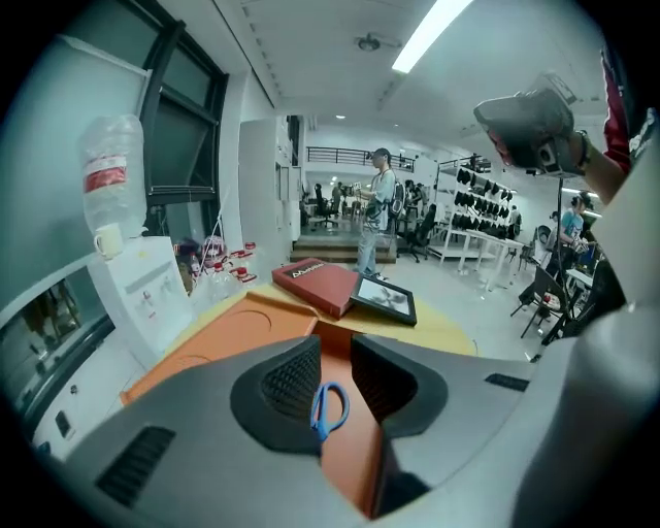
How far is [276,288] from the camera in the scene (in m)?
0.425

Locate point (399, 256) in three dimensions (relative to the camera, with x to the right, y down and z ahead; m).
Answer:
(1.323, -0.117, 2.850)

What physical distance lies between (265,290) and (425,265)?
9.029 ft

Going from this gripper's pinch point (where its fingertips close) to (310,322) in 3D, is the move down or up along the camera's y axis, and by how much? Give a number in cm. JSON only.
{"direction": "down", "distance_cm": 3.3}

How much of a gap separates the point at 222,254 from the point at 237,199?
23.95 inches

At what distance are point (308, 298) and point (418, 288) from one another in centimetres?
189.8

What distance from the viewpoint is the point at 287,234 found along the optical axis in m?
2.081

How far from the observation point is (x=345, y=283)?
1.330 feet

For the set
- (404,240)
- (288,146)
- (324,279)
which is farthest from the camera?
(404,240)

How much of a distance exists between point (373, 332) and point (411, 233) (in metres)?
2.789

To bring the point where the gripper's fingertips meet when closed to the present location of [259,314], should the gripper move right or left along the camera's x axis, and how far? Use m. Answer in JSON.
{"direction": "left", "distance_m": 0.117}

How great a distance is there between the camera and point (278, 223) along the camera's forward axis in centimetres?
168.0

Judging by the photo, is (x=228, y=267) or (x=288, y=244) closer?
(x=228, y=267)

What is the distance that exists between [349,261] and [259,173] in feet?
5.602

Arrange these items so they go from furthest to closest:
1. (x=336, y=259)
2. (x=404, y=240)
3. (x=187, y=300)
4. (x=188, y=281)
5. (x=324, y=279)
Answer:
(x=404, y=240)
(x=336, y=259)
(x=188, y=281)
(x=187, y=300)
(x=324, y=279)

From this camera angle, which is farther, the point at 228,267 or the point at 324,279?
the point at 228,267

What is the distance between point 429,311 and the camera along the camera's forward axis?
1.099ft

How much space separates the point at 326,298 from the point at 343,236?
112.12 inches

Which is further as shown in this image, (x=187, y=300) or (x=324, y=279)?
(x=187, y=300)

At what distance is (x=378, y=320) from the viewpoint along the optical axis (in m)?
0.316

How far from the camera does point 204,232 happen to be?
59.22 inches

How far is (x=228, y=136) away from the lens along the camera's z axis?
119.5 centimetres

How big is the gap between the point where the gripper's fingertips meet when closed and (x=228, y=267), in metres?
1.234

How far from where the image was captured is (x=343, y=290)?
373 mm

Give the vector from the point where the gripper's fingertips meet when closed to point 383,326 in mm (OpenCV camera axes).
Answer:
(99, 78, 187)

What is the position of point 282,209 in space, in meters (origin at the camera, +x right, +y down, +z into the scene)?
(-0.582, -0.630, 1.769)

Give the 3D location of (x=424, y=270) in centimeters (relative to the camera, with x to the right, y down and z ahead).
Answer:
(151.2, 13.6, 229.9)
